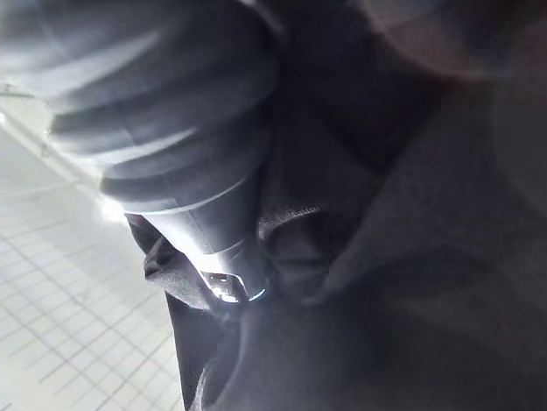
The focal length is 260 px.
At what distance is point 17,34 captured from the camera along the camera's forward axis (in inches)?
1.83

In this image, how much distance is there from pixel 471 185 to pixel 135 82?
0.093m

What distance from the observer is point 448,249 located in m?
0.070

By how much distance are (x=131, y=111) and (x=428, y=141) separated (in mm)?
79

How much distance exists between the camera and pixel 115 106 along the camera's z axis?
0.058 m

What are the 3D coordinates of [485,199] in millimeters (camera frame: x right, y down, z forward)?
(63, -2, 81)

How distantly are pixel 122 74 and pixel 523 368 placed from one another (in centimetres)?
11.6

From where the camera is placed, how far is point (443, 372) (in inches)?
2.47

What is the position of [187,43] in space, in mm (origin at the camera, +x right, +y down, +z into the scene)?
(-19, -36, 60)

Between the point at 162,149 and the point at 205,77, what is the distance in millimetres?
20

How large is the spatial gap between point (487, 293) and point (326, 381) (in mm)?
47

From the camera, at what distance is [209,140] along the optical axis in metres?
0.066

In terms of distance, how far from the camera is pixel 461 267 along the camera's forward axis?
0.067 metres

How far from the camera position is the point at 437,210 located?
7.7 cm

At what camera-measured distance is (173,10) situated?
56 mm

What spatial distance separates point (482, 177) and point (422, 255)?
0.031 m

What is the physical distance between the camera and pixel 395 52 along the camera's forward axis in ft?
0.263

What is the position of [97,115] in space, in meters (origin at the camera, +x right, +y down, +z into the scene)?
(-0.040, -0.021, 0.060)
